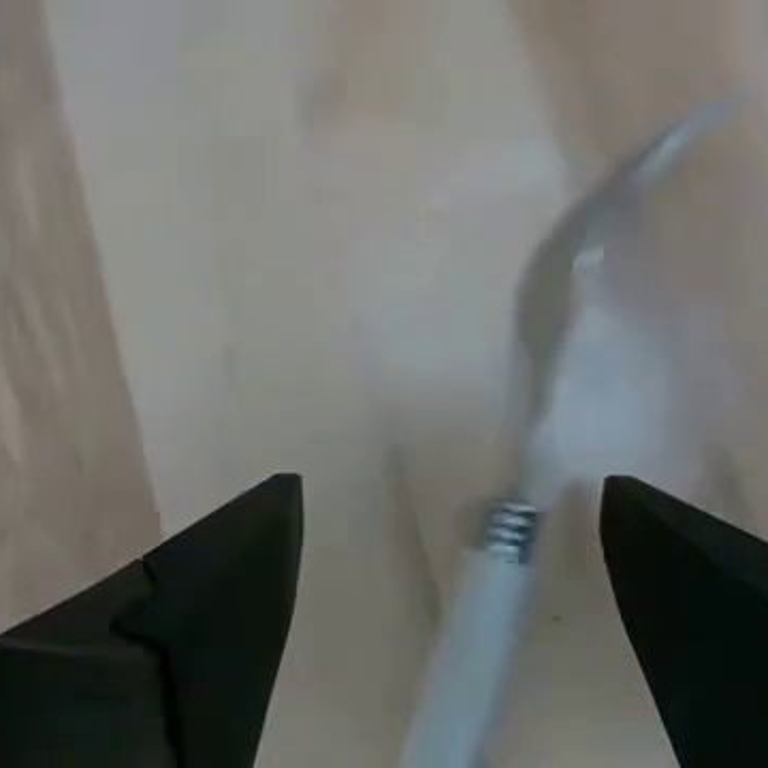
### Give the end-effector-frame move to the fork at (540,446), all three parts.
0.016 m to the right, 0.003 m up and 0.016 m forward

